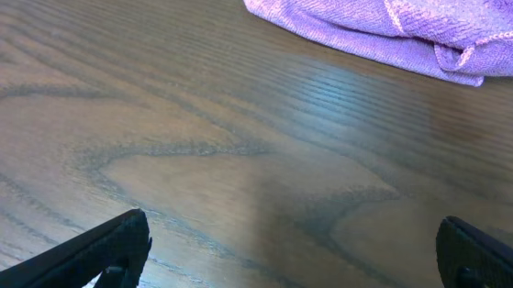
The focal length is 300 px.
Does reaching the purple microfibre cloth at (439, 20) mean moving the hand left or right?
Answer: right
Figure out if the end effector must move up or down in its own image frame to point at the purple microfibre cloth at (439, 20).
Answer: up
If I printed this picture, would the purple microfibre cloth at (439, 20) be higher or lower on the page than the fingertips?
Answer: higher
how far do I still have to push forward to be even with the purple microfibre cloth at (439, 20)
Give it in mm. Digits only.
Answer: 131
